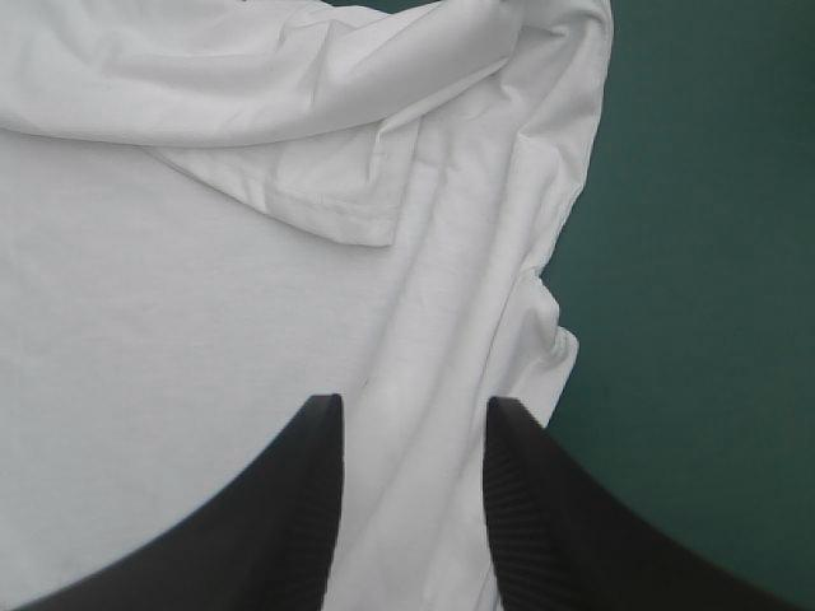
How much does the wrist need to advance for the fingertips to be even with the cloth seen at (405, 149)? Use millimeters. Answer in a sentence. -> For the fingertips to be even with the cloth seen at (405, 149), the arm must advance 240 mm.
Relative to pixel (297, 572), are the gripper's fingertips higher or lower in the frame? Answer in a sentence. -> The gripper's fingertips are higher in the frame.
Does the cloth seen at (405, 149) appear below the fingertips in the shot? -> No.
